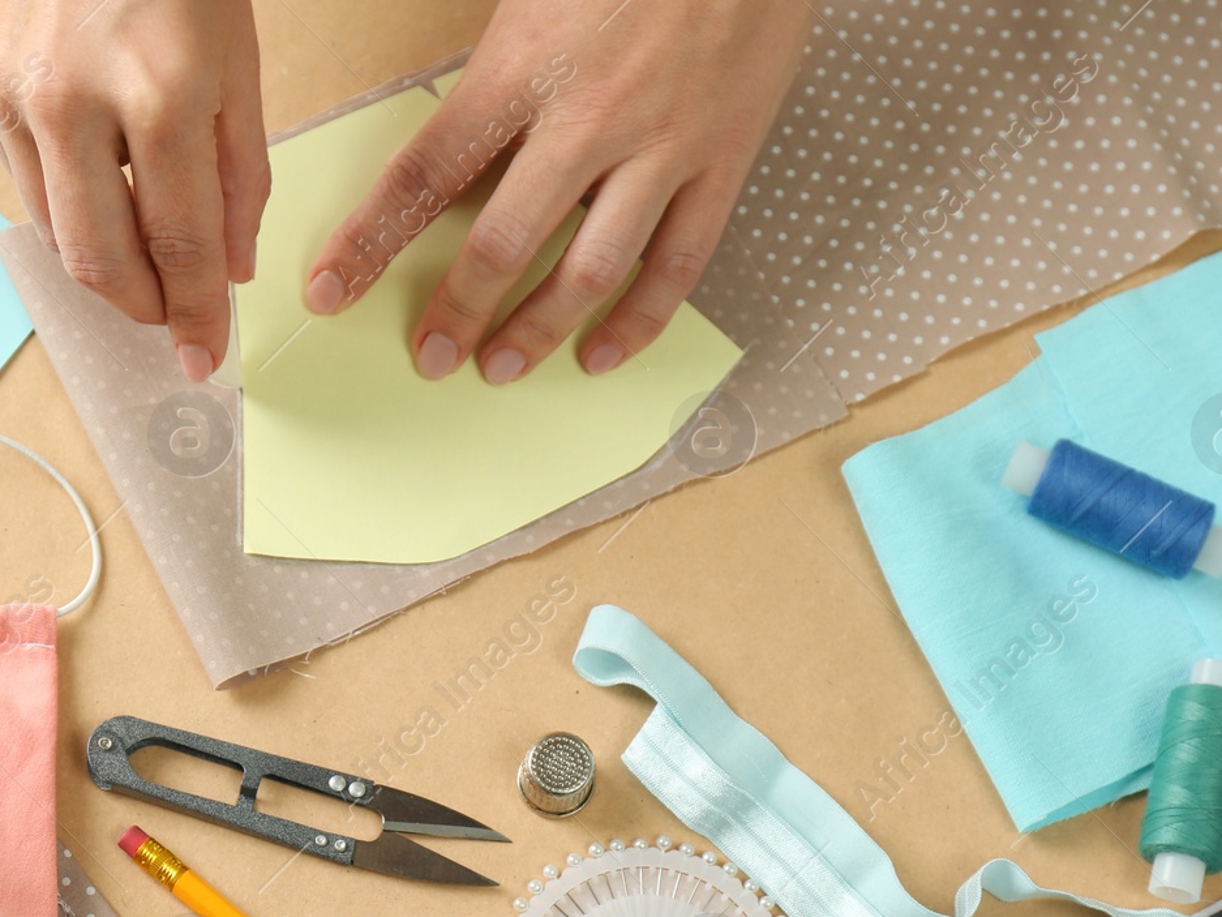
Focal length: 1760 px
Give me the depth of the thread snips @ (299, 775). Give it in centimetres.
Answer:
41.7 centimetres
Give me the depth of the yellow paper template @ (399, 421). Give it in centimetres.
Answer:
43.9 centimetres
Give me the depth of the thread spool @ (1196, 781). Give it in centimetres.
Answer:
40.8 centimetres
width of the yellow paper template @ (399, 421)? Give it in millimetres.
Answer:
108 millimetres
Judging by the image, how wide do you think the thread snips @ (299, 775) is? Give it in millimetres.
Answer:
20 millimetres
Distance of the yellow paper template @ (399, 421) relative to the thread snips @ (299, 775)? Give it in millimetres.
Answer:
93 millimetres
